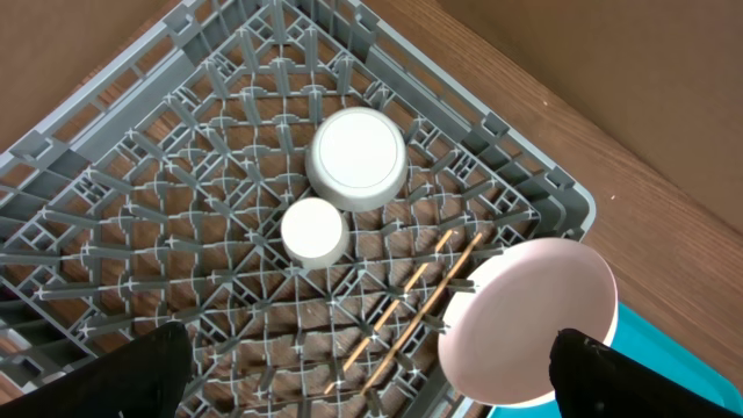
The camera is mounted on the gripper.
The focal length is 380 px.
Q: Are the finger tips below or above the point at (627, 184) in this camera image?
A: below
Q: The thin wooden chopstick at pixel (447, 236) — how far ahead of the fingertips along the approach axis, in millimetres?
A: 338 millimetres
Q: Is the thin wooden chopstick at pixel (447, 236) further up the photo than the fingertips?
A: yes
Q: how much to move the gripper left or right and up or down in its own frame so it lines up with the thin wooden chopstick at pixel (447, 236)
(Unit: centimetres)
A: right: 9.3 centimetres, then down: 16.5 centimetres
